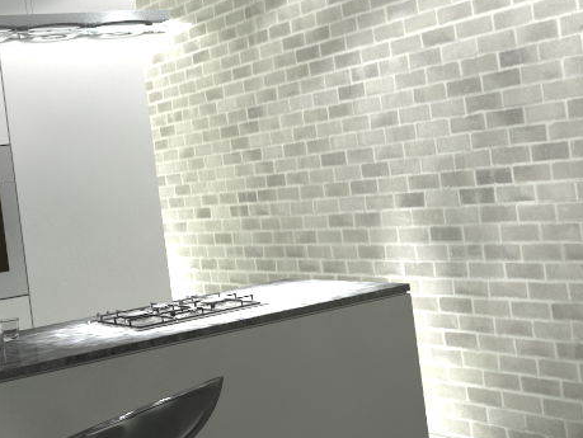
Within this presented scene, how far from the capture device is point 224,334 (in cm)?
374

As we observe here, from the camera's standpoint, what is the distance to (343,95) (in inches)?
241

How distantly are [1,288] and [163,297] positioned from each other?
0.79m

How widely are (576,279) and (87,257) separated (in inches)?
90.8

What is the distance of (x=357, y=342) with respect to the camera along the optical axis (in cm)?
399

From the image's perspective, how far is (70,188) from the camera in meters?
5.46

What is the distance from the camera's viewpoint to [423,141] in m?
5.57

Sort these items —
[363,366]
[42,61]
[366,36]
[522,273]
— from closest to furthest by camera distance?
1. [363,366]
2. [522,273]
3. [42,61]
4. [366,36]

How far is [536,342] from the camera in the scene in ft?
16.6

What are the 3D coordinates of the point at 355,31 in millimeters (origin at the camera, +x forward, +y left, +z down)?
(5954, -338, -1002)

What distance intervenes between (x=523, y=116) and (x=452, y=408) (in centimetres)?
161

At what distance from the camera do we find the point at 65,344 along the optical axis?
3743 millimetres

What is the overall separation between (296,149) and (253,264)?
1.00m

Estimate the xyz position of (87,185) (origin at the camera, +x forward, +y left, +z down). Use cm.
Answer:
(551, 98, -16)

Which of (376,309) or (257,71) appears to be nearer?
(376,309)

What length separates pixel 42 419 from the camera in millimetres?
3436

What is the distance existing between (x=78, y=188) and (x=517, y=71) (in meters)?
2.16

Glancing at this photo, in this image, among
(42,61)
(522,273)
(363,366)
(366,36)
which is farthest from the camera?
(366,36)

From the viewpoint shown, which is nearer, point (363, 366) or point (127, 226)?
point (363, 366)

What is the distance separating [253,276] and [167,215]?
130 cm

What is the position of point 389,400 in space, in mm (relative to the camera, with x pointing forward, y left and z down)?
(4055, -351, 647)

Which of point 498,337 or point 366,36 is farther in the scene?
point 366,36

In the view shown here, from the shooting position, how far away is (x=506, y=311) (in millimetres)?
5204
